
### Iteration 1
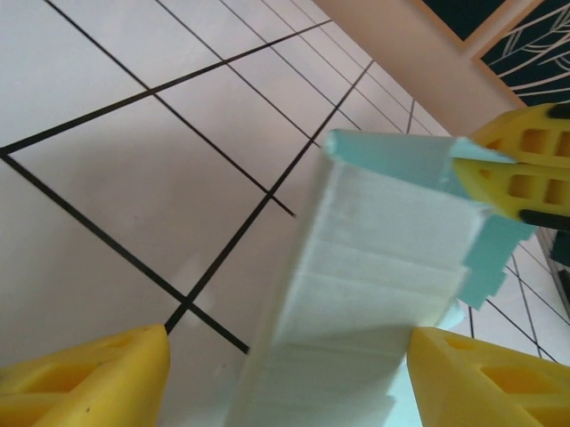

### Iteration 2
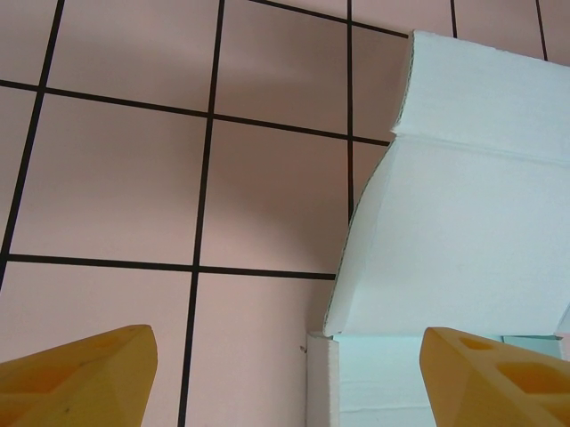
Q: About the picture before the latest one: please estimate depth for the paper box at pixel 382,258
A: 7.8 cm
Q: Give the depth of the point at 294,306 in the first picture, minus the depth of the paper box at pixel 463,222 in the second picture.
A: -8.6 cm
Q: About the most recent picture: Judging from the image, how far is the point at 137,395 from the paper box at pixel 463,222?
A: 15.2 cm
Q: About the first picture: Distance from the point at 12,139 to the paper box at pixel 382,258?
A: 16.3 cm
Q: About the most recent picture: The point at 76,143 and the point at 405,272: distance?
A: 19.9 cm
